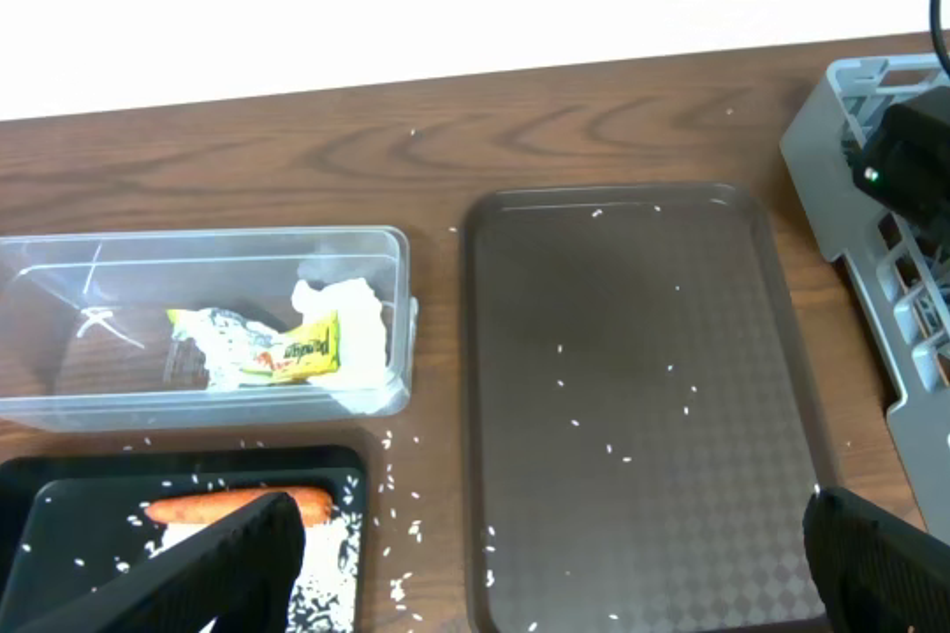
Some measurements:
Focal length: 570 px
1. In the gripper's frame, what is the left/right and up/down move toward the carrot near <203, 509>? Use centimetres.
26.1 cm to the left, 23.9 cm down.
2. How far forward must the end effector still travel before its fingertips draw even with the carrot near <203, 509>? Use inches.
9.5 in.
